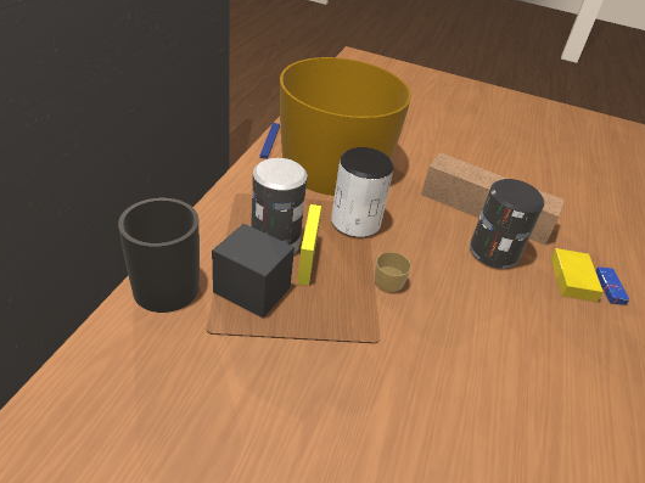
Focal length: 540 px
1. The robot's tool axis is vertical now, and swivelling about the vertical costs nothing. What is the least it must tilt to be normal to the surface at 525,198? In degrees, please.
0
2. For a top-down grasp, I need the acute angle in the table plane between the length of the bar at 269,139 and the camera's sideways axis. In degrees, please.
83
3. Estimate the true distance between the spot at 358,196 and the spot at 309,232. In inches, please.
3.7
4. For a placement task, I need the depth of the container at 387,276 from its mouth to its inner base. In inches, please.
1.0
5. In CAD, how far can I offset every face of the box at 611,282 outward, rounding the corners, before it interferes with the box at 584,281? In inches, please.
0.5
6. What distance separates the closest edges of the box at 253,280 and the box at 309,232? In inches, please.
0.4
